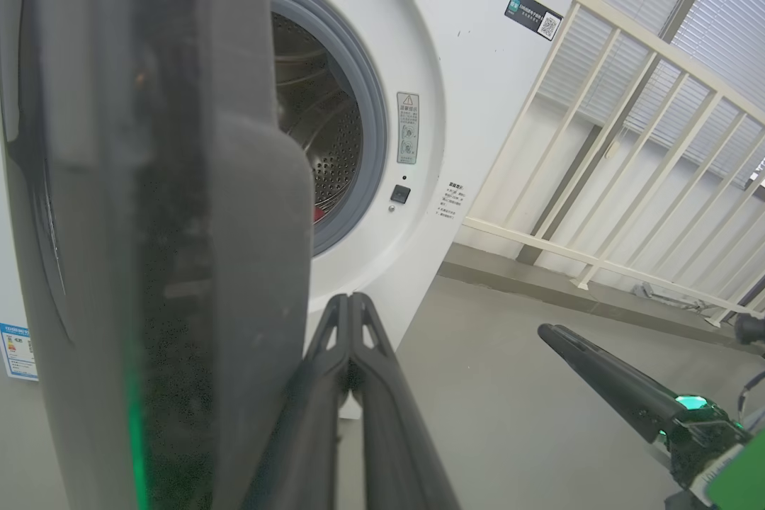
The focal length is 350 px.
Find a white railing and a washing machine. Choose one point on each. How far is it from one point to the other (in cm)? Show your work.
White railing: at (727, 282), depth ~ 170.4 cm
Washing machine: at (406, 73), depth ~ 39.0 cm
Difference across the image ~ 190.8 cm
Depth difference = 170.4 - 39.0 = 131.4 cm
Straight-line distance = sqrt(difference across the image**2 + depth difference**2) = sqrt(190.8**2 + 131.4**2) = 231.7 cm
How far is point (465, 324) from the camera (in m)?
1.206
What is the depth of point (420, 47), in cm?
38.0
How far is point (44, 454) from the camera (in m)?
0.493
